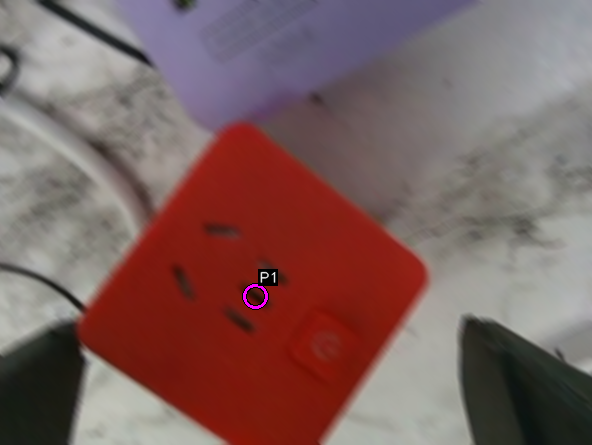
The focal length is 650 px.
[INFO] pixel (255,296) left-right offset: Left: 0.4 cm
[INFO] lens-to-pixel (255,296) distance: 13.9 cm
